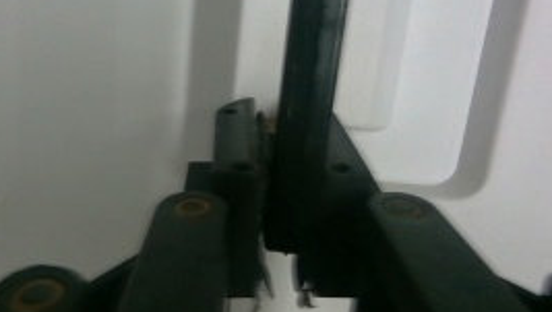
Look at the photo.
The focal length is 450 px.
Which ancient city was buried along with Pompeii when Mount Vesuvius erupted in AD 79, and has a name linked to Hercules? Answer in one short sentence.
The city was Herculaneum.
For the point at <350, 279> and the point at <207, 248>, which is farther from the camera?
That would be the point at <350, 279>.
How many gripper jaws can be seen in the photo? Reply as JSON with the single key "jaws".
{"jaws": 2}
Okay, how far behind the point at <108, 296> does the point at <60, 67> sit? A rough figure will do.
The point at <60, 67> is 3 inches farther back.
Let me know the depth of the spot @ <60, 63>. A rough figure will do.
6 inches.
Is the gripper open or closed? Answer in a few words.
Closed around a dark bar
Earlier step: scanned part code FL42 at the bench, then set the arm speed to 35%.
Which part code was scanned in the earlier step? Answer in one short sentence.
The part code scanned was FL42.
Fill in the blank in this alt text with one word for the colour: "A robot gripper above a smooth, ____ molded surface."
White
